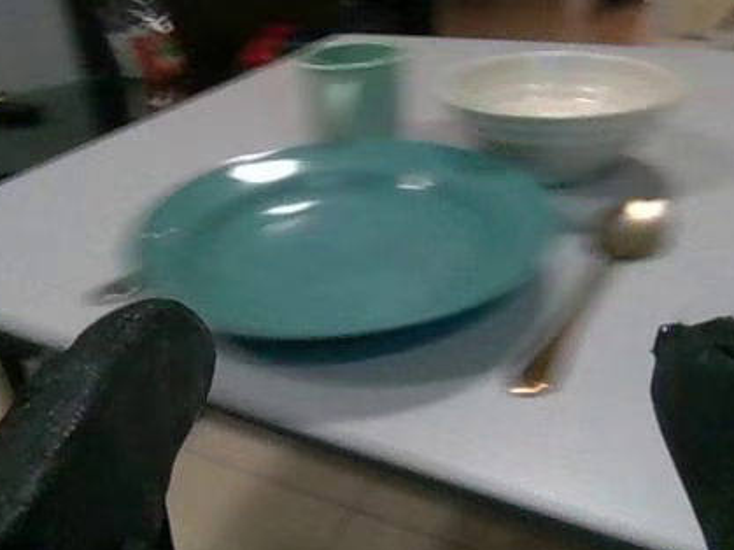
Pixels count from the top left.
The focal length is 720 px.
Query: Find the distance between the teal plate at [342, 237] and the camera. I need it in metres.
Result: approx. 0.435 m
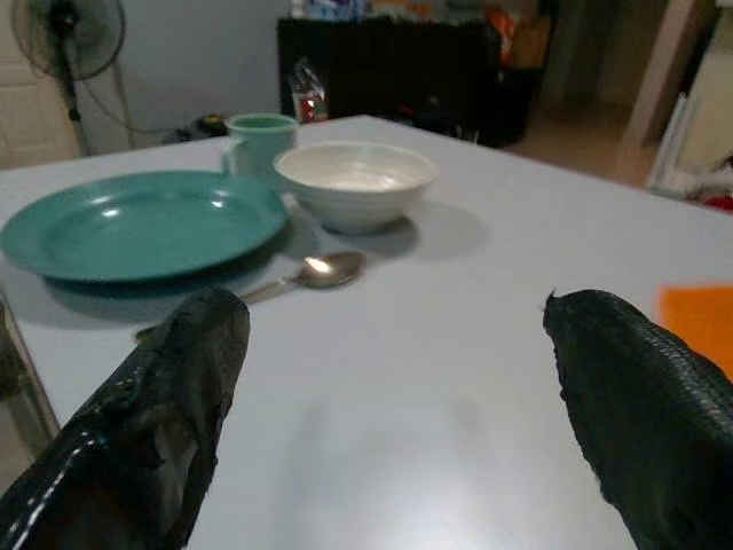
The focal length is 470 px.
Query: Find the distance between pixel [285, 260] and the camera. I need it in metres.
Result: approx. 0.412 m
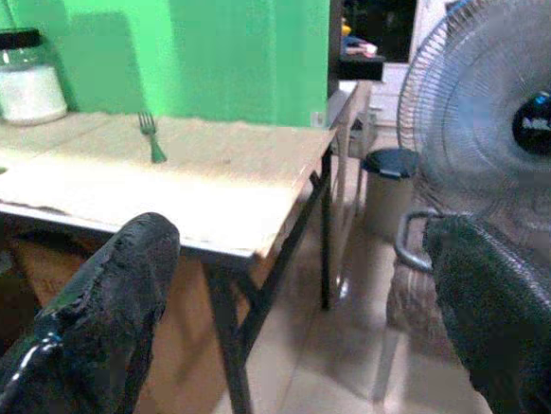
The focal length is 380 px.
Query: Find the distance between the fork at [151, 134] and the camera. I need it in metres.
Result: approx. 0.666 m
